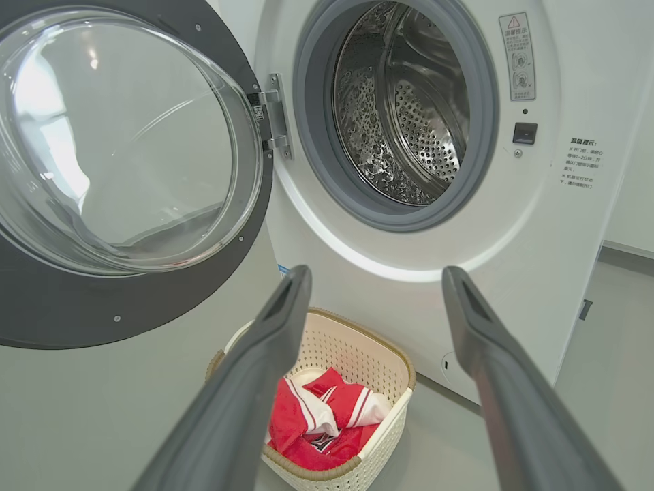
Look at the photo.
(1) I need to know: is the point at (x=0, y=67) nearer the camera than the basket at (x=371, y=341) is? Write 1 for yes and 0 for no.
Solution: 1
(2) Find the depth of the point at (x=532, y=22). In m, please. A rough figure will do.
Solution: 0.29 m.
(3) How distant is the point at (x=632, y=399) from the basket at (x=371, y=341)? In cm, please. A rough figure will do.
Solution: 47 cm.
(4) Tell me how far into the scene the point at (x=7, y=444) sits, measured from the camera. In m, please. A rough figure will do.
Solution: 0.60 m.
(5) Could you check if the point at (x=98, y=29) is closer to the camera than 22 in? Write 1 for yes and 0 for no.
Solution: 1
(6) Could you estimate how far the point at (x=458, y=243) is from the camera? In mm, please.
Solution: 432 mm.
